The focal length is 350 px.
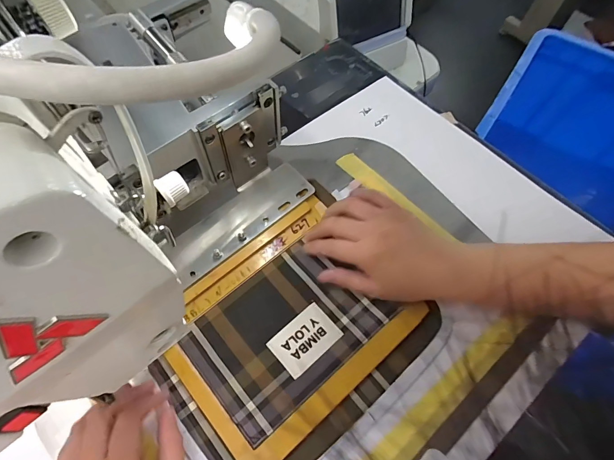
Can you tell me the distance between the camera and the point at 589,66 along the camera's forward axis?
0.653 m

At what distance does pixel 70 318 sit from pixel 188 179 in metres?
0.238

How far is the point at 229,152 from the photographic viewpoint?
33.4 cm

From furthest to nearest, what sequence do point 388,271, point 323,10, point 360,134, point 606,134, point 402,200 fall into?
point 606,134, point 323,10, point 360,134, point 402,200, point 388,271

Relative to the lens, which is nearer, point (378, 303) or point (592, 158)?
point (378, 303)

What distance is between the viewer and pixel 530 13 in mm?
1739

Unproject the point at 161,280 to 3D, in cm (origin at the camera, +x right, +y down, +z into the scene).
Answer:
(-6.5, 2.3, 15.4)

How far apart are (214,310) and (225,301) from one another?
0.54 inches

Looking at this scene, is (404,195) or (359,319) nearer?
(359,319)

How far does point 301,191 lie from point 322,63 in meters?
0.222

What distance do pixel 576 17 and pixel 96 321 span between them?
60.52 inches

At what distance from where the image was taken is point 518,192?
42.9cm

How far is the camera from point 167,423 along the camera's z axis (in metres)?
0.265

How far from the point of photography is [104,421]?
0.795 feet

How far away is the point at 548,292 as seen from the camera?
1.065ft

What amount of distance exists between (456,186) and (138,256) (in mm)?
453

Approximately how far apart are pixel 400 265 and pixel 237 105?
7.91 inches

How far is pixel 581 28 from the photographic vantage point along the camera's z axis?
113.4 cm

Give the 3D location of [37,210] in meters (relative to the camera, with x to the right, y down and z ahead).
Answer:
(-0.075, -0.006, 0.096)

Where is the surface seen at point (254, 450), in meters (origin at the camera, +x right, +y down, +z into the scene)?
(-0.043, 0.181, 0.279)

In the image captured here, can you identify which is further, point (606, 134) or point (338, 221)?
point (606, 134)

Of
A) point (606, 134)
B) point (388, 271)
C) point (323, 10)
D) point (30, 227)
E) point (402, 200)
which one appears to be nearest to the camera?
point (30, 227)

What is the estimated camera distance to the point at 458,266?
0.306 meters
